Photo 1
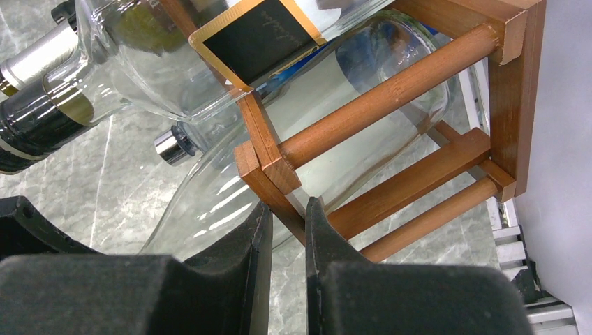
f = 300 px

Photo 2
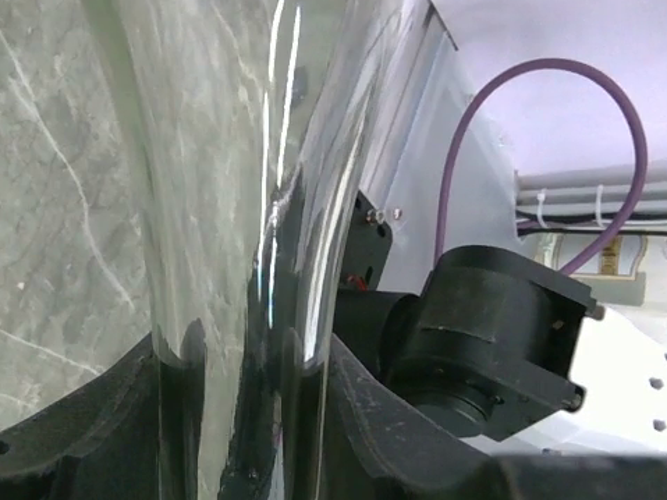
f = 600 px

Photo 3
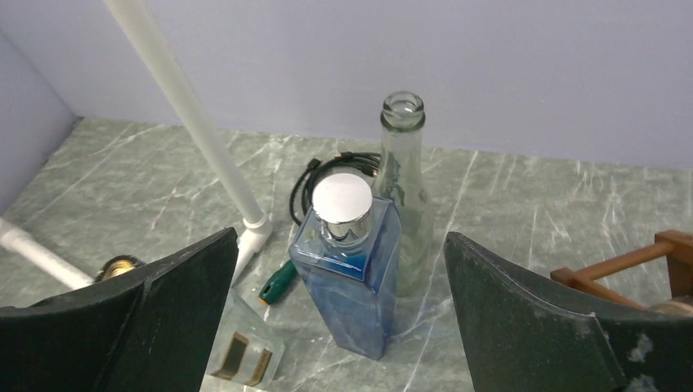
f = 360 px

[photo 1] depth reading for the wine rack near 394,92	12.1 cm.
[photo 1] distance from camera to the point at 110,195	36.8 cm.
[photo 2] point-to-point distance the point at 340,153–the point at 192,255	3.9 cm.
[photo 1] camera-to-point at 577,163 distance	28.0 cm.
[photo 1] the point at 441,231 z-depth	34.3 cm.
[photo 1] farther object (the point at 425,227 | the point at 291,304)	The point at 291,304.
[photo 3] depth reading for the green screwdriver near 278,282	47.1 cm.
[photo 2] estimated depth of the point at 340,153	13.2 cm.
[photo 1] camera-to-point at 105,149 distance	36.8 cm.
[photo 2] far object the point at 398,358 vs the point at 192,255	The point at 398,358.
